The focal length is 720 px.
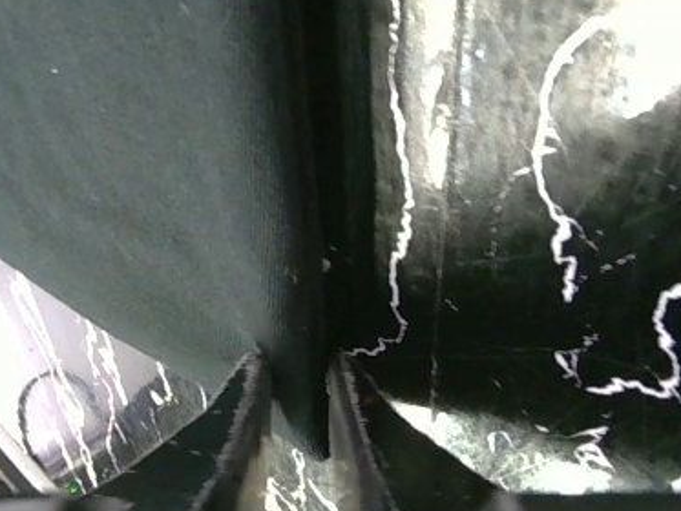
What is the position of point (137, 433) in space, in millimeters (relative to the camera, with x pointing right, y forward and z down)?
(-80, 276, 70)

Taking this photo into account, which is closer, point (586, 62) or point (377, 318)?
point (586, 62)

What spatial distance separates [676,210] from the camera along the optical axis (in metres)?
0.086

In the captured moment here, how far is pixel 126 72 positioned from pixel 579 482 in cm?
12.1

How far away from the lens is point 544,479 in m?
0.122

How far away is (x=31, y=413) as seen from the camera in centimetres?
40.7

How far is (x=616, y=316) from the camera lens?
0.323 feet

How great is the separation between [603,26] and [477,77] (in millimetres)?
19

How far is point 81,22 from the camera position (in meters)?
0.160

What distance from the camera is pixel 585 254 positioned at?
0.321 ft

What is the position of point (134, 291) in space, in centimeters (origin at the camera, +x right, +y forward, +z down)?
(-6.0, 20.6, 1.0)

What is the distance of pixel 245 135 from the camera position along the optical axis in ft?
0.430

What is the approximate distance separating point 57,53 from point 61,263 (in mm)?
87

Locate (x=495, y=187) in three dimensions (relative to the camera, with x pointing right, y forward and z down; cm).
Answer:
(2.2, 10.3, -1.0)

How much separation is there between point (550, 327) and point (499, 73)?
0.038m

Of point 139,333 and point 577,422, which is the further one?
point 139,333

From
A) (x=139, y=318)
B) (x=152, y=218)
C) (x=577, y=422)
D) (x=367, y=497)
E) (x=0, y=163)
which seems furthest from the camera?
(x=0, y=163)

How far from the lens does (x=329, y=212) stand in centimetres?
13.2

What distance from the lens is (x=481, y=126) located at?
3.96 inches

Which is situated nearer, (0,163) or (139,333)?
(139,333)

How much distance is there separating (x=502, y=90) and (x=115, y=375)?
0.685 ft

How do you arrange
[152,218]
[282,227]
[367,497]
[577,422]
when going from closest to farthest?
[367,497] < [577,422] < [282,227] < [152,218]

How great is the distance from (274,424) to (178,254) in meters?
0.048
